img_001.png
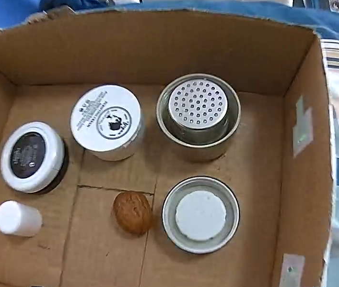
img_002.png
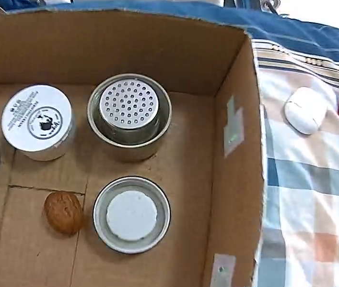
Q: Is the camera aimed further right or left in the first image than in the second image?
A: Left
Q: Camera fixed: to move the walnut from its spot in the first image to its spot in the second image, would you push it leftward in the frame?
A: Yes
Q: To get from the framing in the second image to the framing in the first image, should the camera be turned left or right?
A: Left
